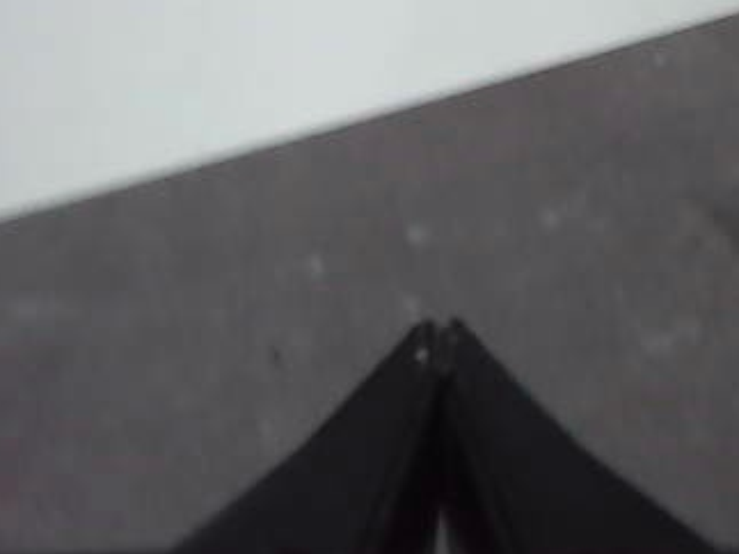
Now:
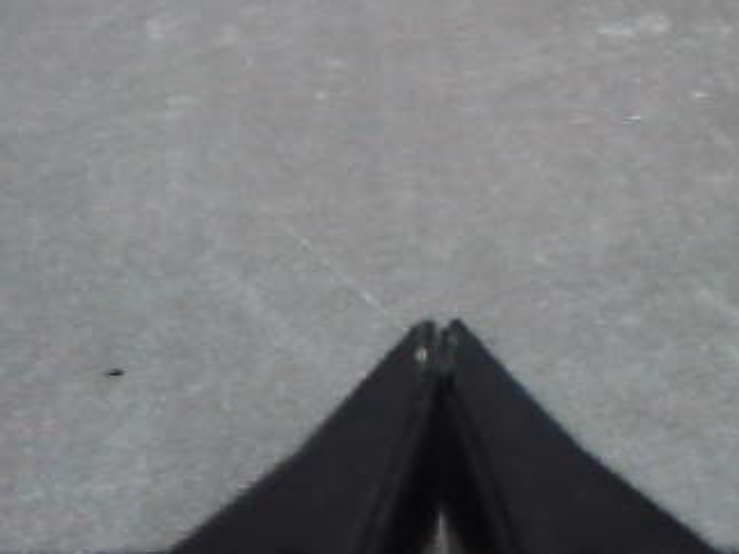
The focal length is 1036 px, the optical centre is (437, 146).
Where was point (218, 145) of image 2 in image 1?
hidden
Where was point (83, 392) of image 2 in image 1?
out of view
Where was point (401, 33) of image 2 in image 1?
hidden
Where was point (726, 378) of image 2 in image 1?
out of view
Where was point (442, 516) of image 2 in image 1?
on the gripper
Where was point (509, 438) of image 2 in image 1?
on the gripper
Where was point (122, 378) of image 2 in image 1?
out of view
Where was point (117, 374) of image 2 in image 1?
out of view
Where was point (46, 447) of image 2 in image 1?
out of view
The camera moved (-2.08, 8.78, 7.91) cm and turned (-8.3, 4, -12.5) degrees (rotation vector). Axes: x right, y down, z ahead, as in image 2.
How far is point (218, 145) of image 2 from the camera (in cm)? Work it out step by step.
Match in image 1: hidden, so can't triangulate
Estimated depth ≈ 36.5 cm
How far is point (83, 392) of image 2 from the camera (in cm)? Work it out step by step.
Match in image 1: out of view, so can't triangulate
Estimated depth ≈ 27.3 cm
